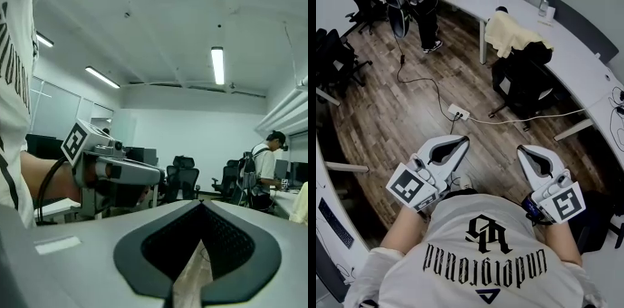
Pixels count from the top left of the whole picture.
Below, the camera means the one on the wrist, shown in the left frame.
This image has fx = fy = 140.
Seen from the camera, the spot at pixel 125,75 lies at a depth of 4.6 m.
Seen from the camera, the spot at pixel 300,194 lies at a depth of 0.3 m.
Seen from the camera, the spot at pixel 175,100 lies at a depth of 4.3 m.
Seen from the camera, the spot at pixel 171,90 lies at a depth of 4.3 m.
Seen from the camera, the spot at pixel 217,38 lies at a depth of 1.8 m.
Seen from the camera, the spot at pixel 305,140 lies at a depth of 1.4 m.
The distance from the camera to the spot at pixel 111,40 is 2.7 m.
